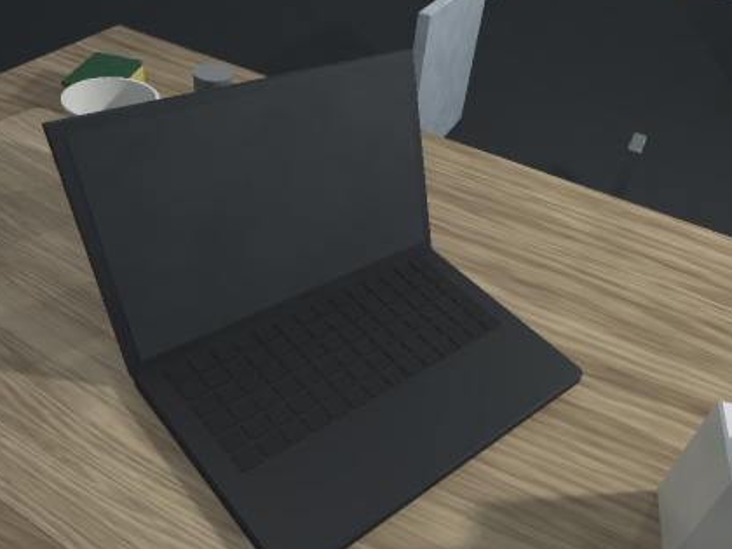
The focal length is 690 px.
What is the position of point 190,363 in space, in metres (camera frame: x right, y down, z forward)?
(-0.134, 0.069, 0.543)

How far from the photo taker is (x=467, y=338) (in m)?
0.591

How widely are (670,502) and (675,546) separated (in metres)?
0.036

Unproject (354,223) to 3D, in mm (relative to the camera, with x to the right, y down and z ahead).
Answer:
(-9, -45, 621)

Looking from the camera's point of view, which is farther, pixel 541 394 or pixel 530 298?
pixel 530 298

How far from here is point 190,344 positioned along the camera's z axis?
55.2cm

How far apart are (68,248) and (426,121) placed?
155.1 centimetres

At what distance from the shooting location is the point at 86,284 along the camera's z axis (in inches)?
24.30

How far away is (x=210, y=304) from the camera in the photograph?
553mm

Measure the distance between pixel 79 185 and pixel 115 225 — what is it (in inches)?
1.38

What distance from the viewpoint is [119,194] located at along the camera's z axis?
49.1cm

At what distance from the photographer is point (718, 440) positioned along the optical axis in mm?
416

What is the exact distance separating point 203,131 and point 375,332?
209 millimetres

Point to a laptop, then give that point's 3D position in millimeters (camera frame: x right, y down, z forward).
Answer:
(297, 300), at (-59, 23, 604)

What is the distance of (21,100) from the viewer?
840mm

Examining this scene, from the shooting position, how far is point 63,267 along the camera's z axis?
63.1 cm
